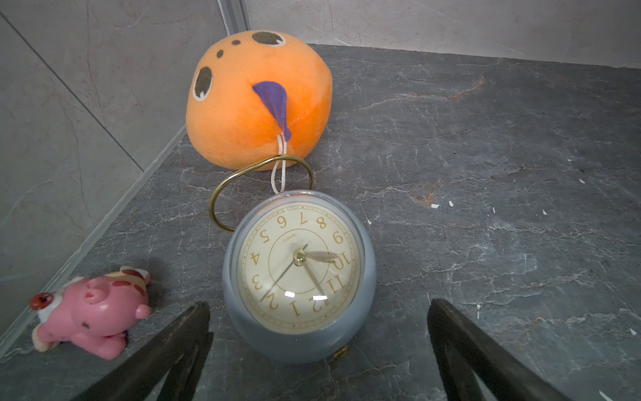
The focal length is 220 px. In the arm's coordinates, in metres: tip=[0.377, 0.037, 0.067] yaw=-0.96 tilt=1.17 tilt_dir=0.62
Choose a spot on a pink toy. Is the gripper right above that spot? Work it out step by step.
Pink toy: pixel (94, 312)
Spot straight below the gripper: (320, 324)
Error right in the picture ≈ -0.124 m
Error up in the picture ≈ 0.009 m
Picture right, in the arm's axes = (cos(yaw), sin(yaw)) = (cos(-0.96), sin(-0.96)) = (0.574, -0.819)
Picture up, in the arm's axes = (-sin(yaw), cos(yaw)) = (0.819, 0.574)
Move = error right · picture right + error up · picture up = -0.124 · (0.574, -0.819) + 0.009 · (0.819, 0.574) = (-0.064, 0.107) m
Target = tip + move = (0.377, 0.037) + (-0.064, 0.107) = (0.313, 0.144) m
Distance to move = √((-0.064)² + 0.107²) = 0.125 m
Lined up (within 0.02 m)? 0.125 ≥ 0.02, so no
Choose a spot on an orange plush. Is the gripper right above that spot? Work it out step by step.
Orange plush: pixel (257, 104)
Spot straight below the gripper: (320, 324)
Error right in the picture ≈ -0.039 m
Error up in the picture ≈ 0.110 m
Picture right, in the arm's axes = (cos(yaw), sin(yaw)) = (cos(-0.96), sin(-0.96)) = (0.574, -0.819)
Picture up, in the arm's axes = (-sin(yaw), cos(yaw)) = (0.819, 0.574)
Move = error right · picture right + error up · picture up = -0.039 · (0.574, -0.819) + 0.110 · (0.819, 0.574) = (0.068, 0.095) m
Target = tip + move = (0.377, 0.037) + (0.068, 0.095) = (0.445, 0.132) m
Distance to move = √(0.068² + 0.095²) = 0.117 m
Lined up (within 0.02 m)? 0.117 ≥ 0.02, so no
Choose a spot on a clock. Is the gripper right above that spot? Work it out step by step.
Clock: pixel (298, 270)
Spot straight below the gripper: (320, 324)
Error right in the picture ≈ -0.011 m
Error up in the picture ≈ 0.024 m
Picture right, in the arm's axes = (cos(yaw), sin(yaw)) = (cos(-0.96), sin(-0.96)) = (0.574, -0.819)
Picture up, in the arm's axes = (-sin(yaw), cos(yaw)) = (0.819, 0.574)
Move = error right · picture right + error up · picture up = -0.011 · (0.574, -0.819) + 0.024 · (0.819, 0.574) = (0.013, 0.023) m
Target = tip + move = (0.377, 0.037) + (0.013, 0.023) = (0.390, 0.060) m
Distance to move = √(0.013² + 0.023²) = 0.026 m
Lined up (within 0.02 m)? 0.026 ≥ 0.02, so no
